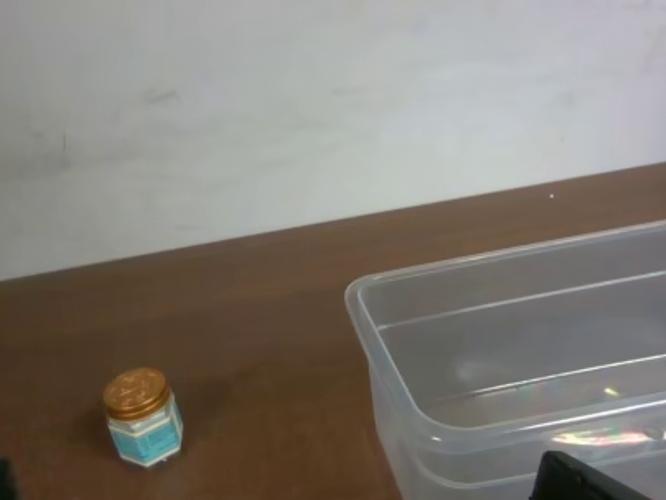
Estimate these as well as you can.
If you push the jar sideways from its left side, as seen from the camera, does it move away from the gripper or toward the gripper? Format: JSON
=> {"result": "toward the gripper"}
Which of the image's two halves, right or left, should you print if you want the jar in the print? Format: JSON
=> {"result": "left"}
